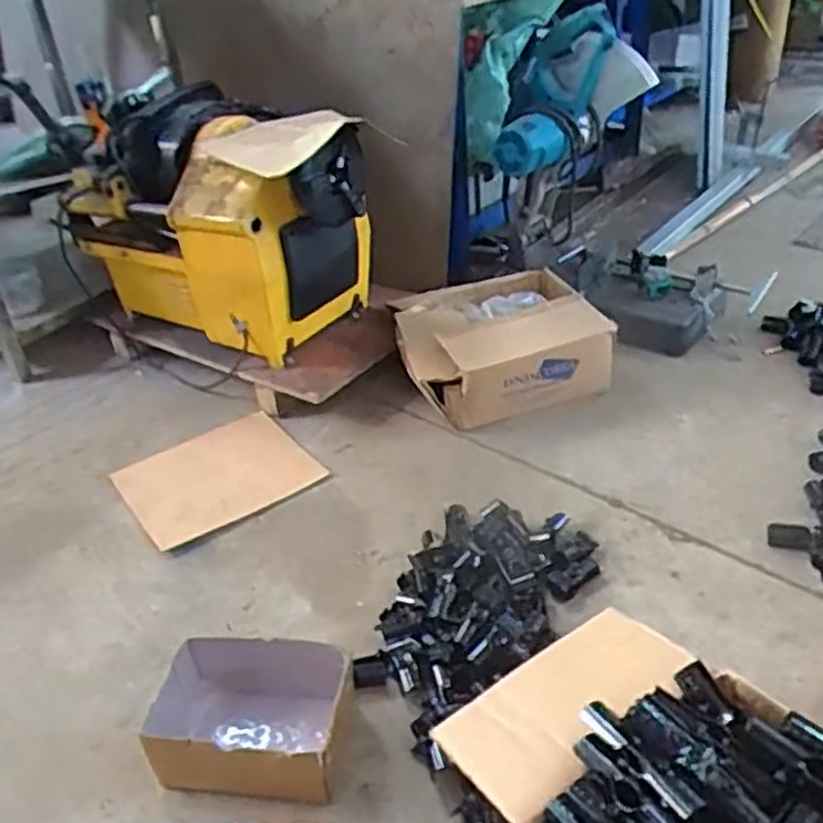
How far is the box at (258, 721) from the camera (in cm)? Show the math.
Edge pixels: (144, 719), (346, 719)
Actual size ≈ 22.9 cm
Apparent size = 346 − 144 = 202 px
Focal length ≈ 790 px
Distance = focal length × actual size / apparent size = 790 × 22.9 / 202 = 89.6 cm
